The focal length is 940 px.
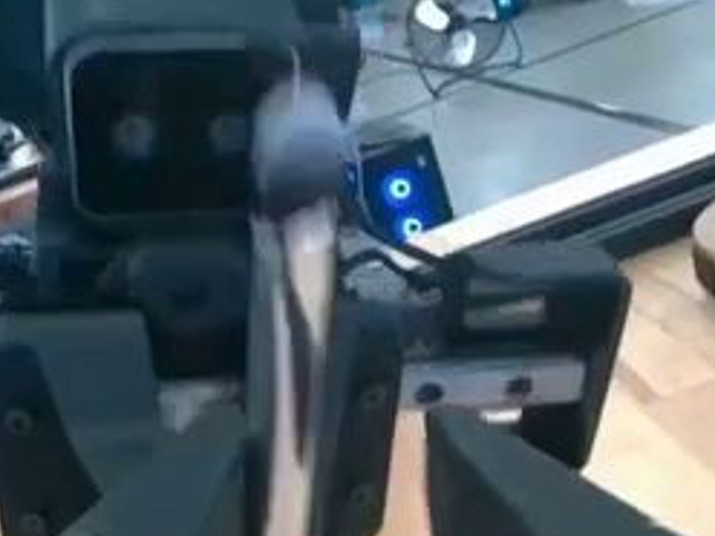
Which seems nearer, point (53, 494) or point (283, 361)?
point (283, 361)

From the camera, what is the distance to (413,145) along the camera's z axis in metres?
2.75

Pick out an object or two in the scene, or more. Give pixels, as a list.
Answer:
- brush (289,341)

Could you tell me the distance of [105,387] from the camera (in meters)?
0.17

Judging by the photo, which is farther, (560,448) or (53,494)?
(560,448)

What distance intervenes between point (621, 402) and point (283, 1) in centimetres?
35.3

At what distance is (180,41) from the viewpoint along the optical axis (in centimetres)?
17.7

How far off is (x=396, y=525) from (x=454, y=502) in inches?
14.26

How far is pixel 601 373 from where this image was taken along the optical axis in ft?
0.71

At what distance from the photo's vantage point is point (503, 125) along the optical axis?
3.98 meters

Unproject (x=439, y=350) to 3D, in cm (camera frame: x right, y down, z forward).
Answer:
(1.8, 1.9, 21.3)

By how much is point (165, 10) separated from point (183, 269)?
5.2cm

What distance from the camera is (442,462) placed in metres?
0.10

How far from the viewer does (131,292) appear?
7.54 inches

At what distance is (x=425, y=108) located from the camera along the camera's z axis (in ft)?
15.55

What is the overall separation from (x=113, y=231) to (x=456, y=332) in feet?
0.26

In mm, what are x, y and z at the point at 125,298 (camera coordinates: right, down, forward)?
(-49, 6, 193)

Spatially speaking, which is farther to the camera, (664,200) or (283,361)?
(664,200)
